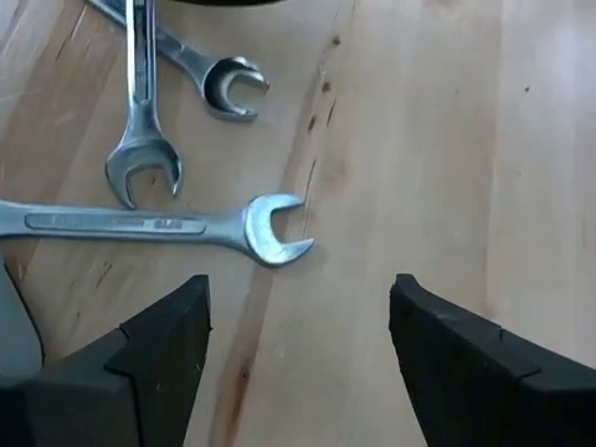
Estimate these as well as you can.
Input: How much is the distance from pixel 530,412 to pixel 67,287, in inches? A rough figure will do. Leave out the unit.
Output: 5
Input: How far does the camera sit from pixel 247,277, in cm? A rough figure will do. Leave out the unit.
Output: 15
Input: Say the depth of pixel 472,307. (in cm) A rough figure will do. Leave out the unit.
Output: 17
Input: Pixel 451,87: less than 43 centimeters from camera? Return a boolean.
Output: true
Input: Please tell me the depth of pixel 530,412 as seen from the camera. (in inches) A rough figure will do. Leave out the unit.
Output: 2
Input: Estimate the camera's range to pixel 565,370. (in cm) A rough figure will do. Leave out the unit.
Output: 6
